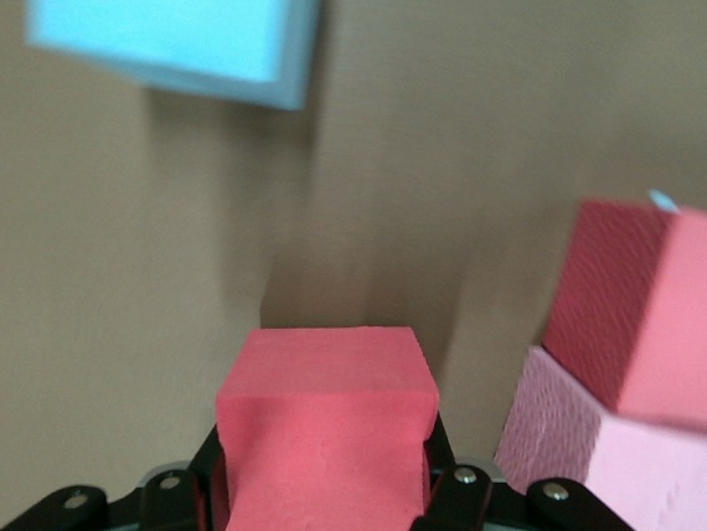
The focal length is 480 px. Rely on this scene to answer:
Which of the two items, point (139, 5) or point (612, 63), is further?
point (612, 63)

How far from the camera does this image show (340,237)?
0.18 m

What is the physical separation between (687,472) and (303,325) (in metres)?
0.13

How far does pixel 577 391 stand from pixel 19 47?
0.749 ft

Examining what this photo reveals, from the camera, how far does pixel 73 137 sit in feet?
0.59

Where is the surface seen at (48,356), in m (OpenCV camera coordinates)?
(-0.124, 0.037, 0.196)

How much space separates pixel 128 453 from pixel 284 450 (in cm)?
11.3

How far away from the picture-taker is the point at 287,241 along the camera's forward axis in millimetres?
184

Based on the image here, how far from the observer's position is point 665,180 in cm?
18.0

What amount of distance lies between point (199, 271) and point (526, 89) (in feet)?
0.46

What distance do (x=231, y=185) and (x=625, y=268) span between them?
138 mm

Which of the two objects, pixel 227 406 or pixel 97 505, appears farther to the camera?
pixel 227 406

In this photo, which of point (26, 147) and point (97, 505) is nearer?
point (97, 505)

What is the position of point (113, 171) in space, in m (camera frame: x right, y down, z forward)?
(-0.091, -0.036, 0.181)

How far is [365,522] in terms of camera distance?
13.3 cm

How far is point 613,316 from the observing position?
0.479 feet

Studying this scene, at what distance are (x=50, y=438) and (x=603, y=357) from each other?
0.22 meters

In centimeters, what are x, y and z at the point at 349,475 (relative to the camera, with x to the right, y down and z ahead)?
(-0.1, 5.7, 13.0)

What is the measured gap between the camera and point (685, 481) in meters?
0.14

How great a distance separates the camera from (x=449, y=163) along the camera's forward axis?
0.585 ft

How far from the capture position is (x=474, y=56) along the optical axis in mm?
172

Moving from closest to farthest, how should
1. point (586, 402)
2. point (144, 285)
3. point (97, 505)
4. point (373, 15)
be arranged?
point (97, 505)
point (586, 402)
point (373, 15)
point (144, 285)

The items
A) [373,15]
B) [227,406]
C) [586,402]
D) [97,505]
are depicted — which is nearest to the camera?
[97,505]
